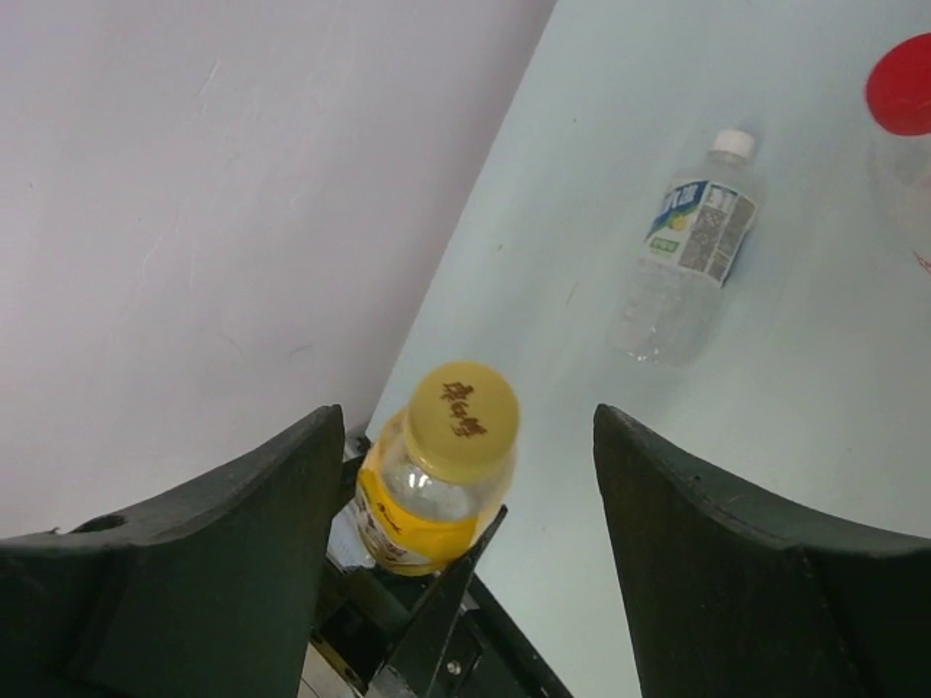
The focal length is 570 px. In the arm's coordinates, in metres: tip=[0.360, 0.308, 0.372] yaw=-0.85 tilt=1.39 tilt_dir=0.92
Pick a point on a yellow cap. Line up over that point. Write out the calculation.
Yellow cap: pixel (463, 413)
Spot straight below the gripper: (467, 417)
Gap right in the picture ≈ -0.001 m
Gap up in the picture ≈ 0.001 m
Picture right, in the arm's axes = (cos(yaw), sin(yaw)) = (cos(-0.85), sin(-0.85)) = (0.660, -0.751)
Picture up, in the arm's axes = (-sin(yaw), cos(yaw)) = (0.751, 0.660)
Move = gap right × picture right + gap up × picture up = -0.001 × (0.660, -0.751) + 0.001 × (0.751, 0.660) = (0.000, 0.001) m
Goal = tip + move = (0.360, 0.308) + (0.000, 0.001) = (0.360, 0.309) m
Distance to move = √(0.000² + 0.001²) = 0.001 m
Already lined up (within 0.02 m)? 0.001 < 0.02, so yes
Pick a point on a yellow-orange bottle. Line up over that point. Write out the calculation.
Yellow-orange bottle: pixel (438, 468)
Spot straight below the gripper: (467, 417)
Gap right in the picture ≈ -0.008 m
Gap up in the picture ≈ -0.013 m
Picture right, in the arm's axes = (cos(yaw), sin(yaw)) = (cos(-0.85), sin(-0.85)) = (0.660, -0.751)
Picture up, in the arm's axes = (-sin(yaw), cos(yaw)) = (0.751, 0.660)
Move = gap right × picture right + gap up × picture up = -0.008 × (0.660, -0.751) + (-0.013) × (0.751, 0.660) = (-0.015, -0.003) m
Goal = tip + move = (0.360, 0.308) + (-0.015, -0.003) = (0.345, 0.305) m
Distance to move = √((-0.015)² + (-0.003)²) = 0.015 m
Already lined up (within 0.02 m)? 0.015 < 0.02, so yes
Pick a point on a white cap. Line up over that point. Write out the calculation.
White cap: pixel (732, 141)
Spot straight below the gripper: (467, 417)
Gap right in the picture ≈ -0.006 m, ignoring height (the point only appears right of the landing spot because of the viewpoint)
Gap up in the picture ≈ 0.289 m
Picture right, in the arm's axes = (cos(yaw), sin(yaw)) = (cos(-0.85), sin(-0.85)) = (0.660, -0.751)
Picture up, in the arm's axes = (-sin(yaw), cos(yaw)) = (0.751, 0.660)
Move = gap right × picture right + gap up × picture up = -0.006 × (0.660, -0.751) + 0.289 × (0.751, 0.660) = (0.213, 0.195) m
Goal = tip + move = (0.360, 0.308) + (0.213, 0.195) = (0.573, 0.503) m
Distance to move = √(0.213² + 0.195²) = 0.289 m
Already lined up (within 0.02 m)? 0.289 ≥ 0.02, so no
